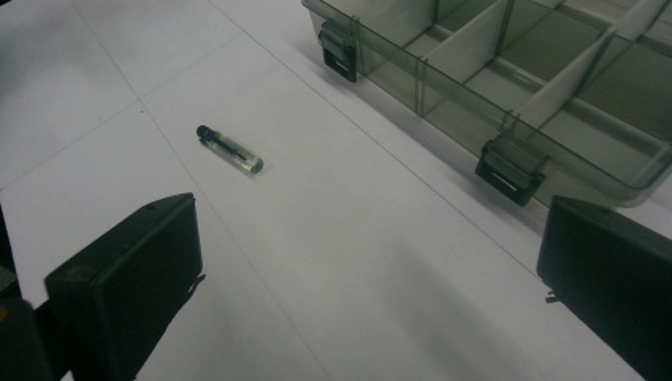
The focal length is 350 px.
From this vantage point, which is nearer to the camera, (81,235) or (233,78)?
(81,235)

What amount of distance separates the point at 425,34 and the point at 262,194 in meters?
0.147

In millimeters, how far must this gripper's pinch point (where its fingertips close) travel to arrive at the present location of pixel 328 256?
60

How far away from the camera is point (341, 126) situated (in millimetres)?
201

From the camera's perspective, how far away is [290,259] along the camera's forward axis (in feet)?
0.552

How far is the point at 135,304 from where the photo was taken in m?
0.064

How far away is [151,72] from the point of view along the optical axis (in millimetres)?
257

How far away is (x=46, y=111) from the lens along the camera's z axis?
25.6 centimetres

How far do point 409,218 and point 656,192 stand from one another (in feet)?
0.357

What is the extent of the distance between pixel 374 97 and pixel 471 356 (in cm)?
14.4

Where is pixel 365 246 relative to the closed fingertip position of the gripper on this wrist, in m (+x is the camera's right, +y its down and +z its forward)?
(0.005, 0.021, 0.053)

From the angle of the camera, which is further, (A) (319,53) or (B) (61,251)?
(A) (319,53)

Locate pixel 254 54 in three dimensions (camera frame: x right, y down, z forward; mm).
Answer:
(-58, -97, 246)

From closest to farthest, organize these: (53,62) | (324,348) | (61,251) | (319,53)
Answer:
1. (324,348)
2. (61,251)
3. (319,53)
4. (53,62)

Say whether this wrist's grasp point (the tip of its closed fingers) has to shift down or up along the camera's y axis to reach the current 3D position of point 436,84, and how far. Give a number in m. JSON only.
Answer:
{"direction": "up", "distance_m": 0.055}

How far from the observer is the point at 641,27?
17.9 centimetres

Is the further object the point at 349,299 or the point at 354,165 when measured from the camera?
the point at 354,165

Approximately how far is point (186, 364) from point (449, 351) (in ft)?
0.376

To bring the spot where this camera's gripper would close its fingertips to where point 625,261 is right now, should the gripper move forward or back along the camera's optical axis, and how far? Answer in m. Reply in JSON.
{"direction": "back", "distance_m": 0.047}

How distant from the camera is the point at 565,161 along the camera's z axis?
126 millimetres

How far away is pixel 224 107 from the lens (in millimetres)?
226

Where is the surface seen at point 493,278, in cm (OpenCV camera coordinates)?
(6.8, 3.8, 14.8)

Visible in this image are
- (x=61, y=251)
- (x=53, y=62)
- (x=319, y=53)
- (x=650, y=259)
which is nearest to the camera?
(x=650, y=259)

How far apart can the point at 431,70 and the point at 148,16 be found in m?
0.265

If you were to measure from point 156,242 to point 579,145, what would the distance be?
188 millimetres

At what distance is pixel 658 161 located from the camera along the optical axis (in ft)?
0.512

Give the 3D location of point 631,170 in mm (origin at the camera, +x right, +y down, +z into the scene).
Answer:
(137, -9, 158)
